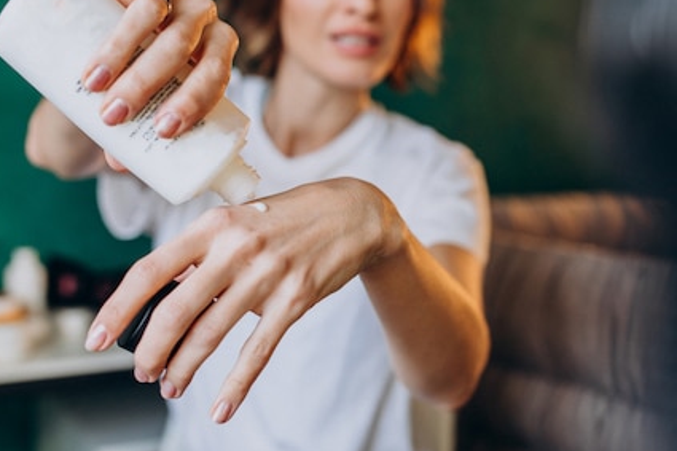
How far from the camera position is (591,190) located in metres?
3.05

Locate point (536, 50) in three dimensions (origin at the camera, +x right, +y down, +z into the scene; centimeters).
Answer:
(62, -55, 294)

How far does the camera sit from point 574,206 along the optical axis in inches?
108

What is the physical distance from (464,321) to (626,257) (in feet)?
2.44

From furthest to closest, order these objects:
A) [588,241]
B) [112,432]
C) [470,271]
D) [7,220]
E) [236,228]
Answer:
[588,241] > [7,220] > [112,432] > [470,271] > [236,228]

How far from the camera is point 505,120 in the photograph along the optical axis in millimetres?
2889

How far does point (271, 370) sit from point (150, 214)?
0.28 meters

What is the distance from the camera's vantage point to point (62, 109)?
606 millimetres

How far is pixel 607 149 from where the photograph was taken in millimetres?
397

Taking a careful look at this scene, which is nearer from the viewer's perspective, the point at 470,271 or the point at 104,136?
the point at 104,136

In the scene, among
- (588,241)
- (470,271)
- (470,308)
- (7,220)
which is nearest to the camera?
(470,308)

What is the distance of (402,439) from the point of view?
1.15 m

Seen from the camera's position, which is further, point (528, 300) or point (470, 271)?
point (528, 300)

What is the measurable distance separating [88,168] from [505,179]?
201 cm

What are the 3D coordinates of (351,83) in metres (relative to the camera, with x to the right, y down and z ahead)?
(0.02, -0.18, 1.22)

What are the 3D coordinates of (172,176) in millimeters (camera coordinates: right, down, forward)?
(-105, -31, 606)

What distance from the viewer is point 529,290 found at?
1.77 m

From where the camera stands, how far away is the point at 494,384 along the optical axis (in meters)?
1.89

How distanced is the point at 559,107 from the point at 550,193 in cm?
28

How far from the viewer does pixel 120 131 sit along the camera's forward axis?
59 cm

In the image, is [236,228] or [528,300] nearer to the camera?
[236,228]

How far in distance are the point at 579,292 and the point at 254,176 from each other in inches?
44.9

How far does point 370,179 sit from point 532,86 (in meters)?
1.89
